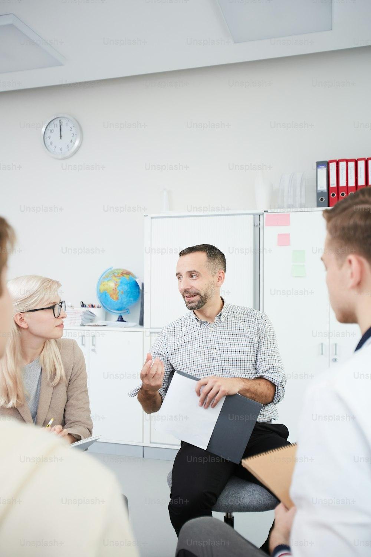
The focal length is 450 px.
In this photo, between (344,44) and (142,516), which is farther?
(344,44)

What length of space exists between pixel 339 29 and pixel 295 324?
6.68 feet

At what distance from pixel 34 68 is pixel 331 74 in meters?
2.44

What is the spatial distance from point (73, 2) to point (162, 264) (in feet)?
5.98

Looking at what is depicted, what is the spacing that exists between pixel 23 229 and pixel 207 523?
3792 mm

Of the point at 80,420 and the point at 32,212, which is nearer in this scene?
the point at 80,420

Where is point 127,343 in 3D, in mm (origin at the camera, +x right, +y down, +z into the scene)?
(-455, 504, 3535)

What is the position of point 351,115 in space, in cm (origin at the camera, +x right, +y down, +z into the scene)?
(131, -128, 357)

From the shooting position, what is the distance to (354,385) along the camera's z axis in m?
0.81

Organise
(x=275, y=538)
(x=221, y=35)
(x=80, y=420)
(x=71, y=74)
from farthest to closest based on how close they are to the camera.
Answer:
(x=71, y=74) > (x=221, y=35) > (x=80, y=420) > (x=275, y=538)

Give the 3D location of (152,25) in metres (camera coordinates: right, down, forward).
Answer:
(-0.22, -1.71, 3.07)

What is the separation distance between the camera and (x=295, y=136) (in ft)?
12.1

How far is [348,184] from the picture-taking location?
3195 millimetres

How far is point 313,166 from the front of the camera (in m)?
3.66

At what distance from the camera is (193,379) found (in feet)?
5.79

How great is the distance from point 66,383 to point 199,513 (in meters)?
0.75

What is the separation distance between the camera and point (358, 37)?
3184 mm

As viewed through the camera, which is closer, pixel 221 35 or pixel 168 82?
pixel 221 35

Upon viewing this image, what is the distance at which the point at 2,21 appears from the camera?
307 centimetres

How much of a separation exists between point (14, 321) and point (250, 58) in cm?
279

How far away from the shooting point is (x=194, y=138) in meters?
3.96

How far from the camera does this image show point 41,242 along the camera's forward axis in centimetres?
437

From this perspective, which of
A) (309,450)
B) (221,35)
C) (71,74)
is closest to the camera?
(309,450)
